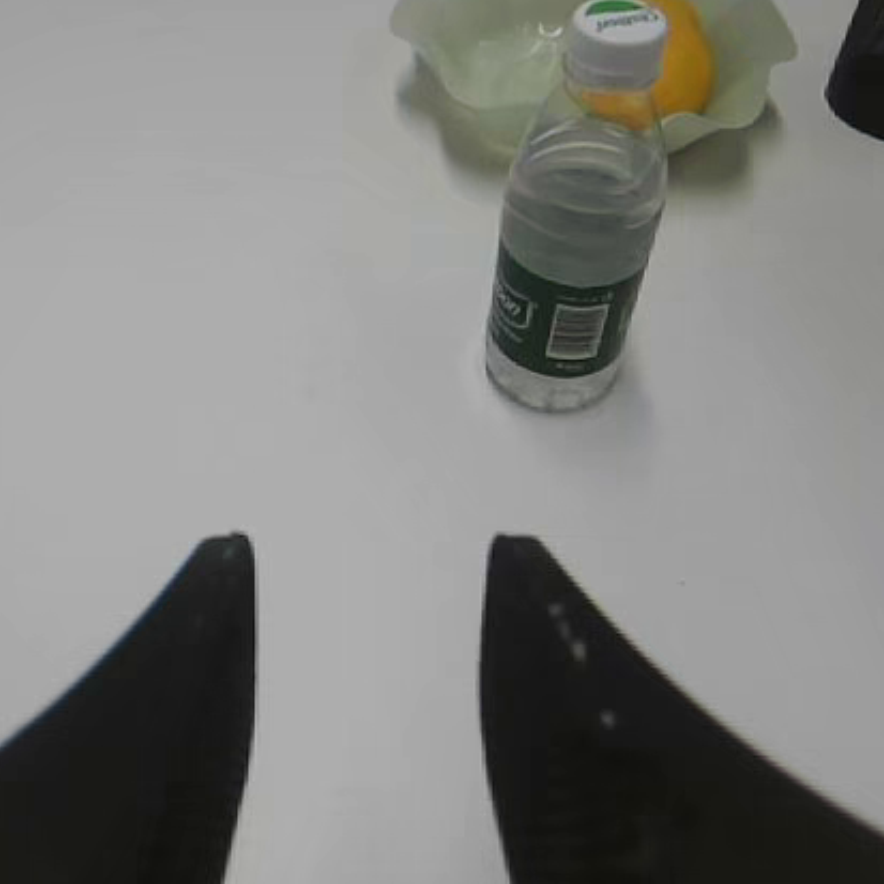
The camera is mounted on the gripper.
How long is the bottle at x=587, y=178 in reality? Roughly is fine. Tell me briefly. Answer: Approximately 0.17m.
